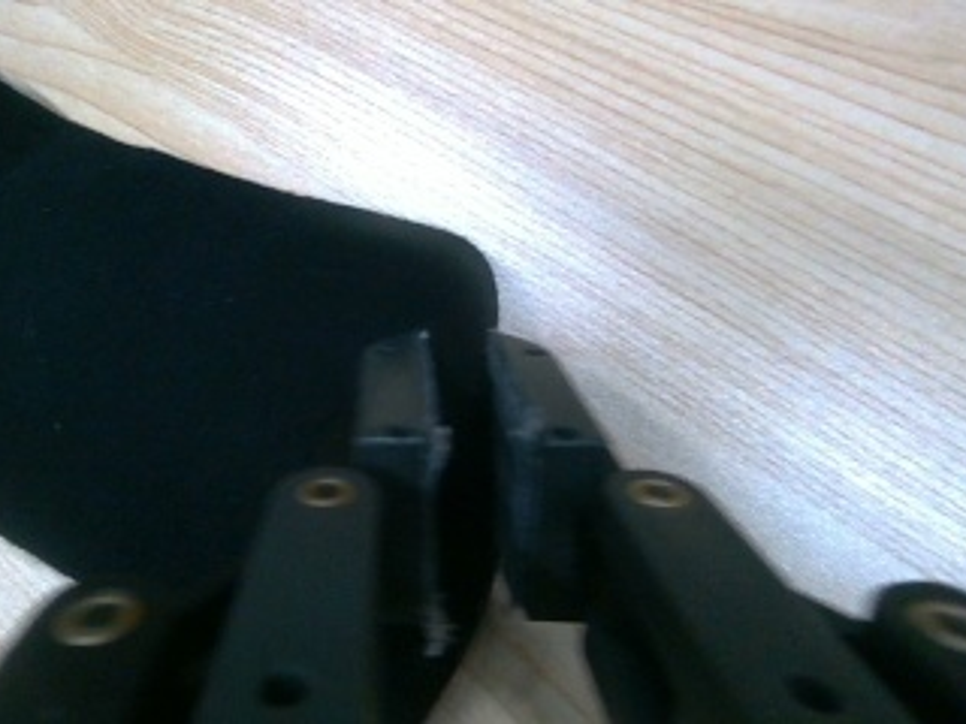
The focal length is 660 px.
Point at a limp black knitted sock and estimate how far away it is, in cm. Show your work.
Pixel: (67, 318)
Endpoints: (13, 538), (181, 164)
Size in pixels = sqrt((181 - 13)^2 + (538 - 164)^2) = 410 px
Actual size ≈ 7.4 cm
Distance = focal length * actual size / size in pixels = 660 * 7.4 / 410 = 11.9 cm
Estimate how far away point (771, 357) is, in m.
0.110
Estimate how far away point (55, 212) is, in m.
0.130
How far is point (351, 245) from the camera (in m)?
0.112
